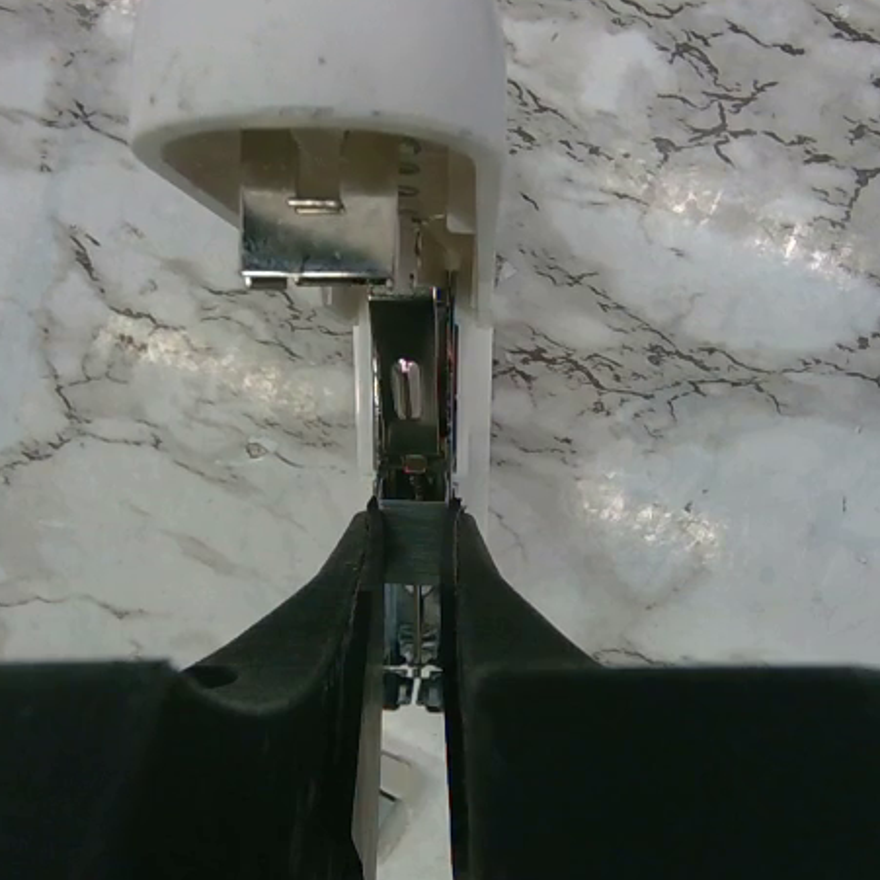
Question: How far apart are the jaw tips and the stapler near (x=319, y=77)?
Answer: 10.8 centimetres

